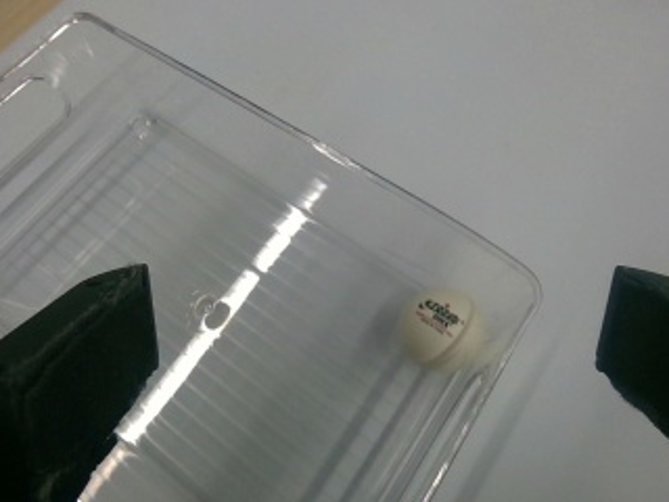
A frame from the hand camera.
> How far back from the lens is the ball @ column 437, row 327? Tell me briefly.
In this image, the depth of the ball @ column 437, row 327 is roughly 7.9 inches.
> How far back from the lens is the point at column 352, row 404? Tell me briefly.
In this image, the depth of the point at column 352, row 404 is roughly 9.2 inches.
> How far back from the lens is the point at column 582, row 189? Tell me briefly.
In this image, the depth of the point at column 582, row 189 is roughly 10.8 inches.
